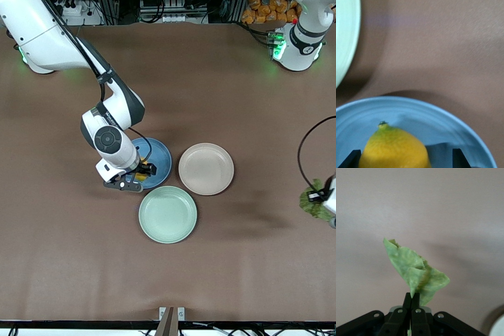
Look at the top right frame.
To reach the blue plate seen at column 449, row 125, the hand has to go right.
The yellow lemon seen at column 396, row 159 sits 0.050 m from the gripper's fingertips.
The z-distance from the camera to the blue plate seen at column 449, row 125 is 0.141 m.
